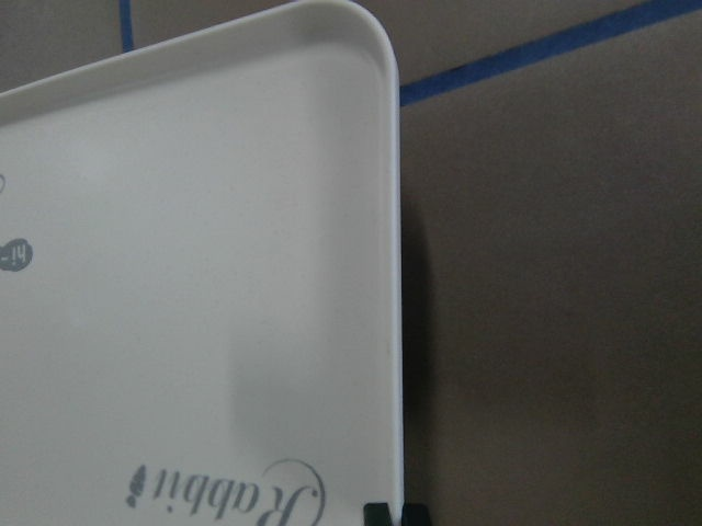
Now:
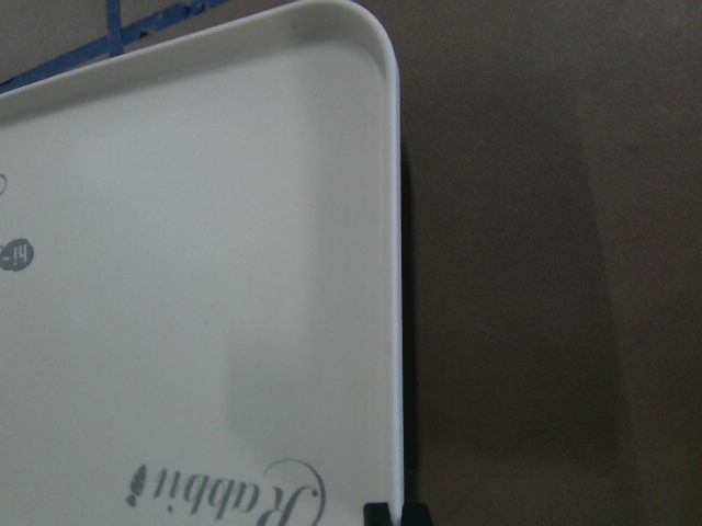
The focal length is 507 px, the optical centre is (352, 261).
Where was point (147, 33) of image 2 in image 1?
hidden
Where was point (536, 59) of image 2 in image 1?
[485, 232]
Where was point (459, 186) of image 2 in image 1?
[426, 333]
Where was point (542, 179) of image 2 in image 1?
[493, 332]
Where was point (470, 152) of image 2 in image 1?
[434, 306]
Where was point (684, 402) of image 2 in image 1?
out of view
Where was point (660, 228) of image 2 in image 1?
[588, 381]
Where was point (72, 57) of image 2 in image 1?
hidden
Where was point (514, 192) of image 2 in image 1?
[472, 341]
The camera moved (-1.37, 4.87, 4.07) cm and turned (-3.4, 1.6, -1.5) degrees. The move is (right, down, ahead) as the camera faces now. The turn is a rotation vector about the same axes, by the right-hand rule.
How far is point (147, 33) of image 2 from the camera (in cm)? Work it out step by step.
Same point in image 1: hidden, so can't triangulate
Depth: about 26.5 cm
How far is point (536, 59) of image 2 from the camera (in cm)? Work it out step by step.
Same point in image 1: (485, 232)
Lens distortion: small
Corrected for the turn = (485, 232) rotated by (3.4, -1.6, 1.5) degrees = (472, 205)
Parallax in y = 205 - 59 = 146 px
Pixels from centre = 205 - 261 = -56 px
Depth = (focal length * move down - pixels from centre * move ahead) / parallax = (507 * 4.87 - (-56) * 4.07) / 146 = (2469.09 - (-227.92)) / 146 = 2697.01 / 146 = 18.5 cm
